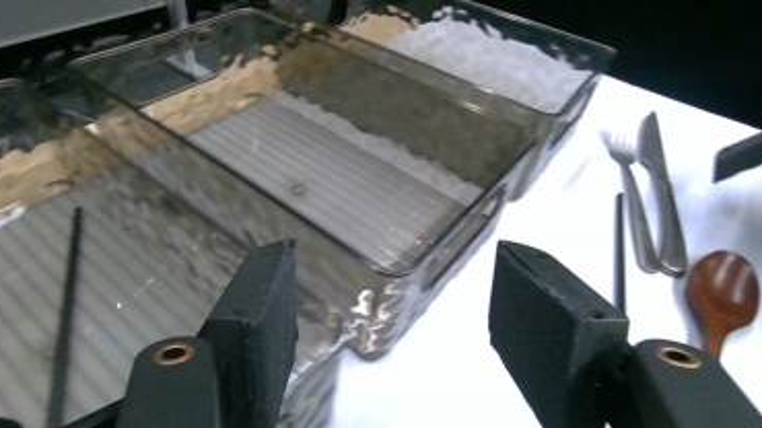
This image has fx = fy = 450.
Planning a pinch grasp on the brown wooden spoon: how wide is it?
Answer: About 4.5 cm
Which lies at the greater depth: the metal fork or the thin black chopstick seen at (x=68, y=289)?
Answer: The metal fork
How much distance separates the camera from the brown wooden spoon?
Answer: About 28.1 cm
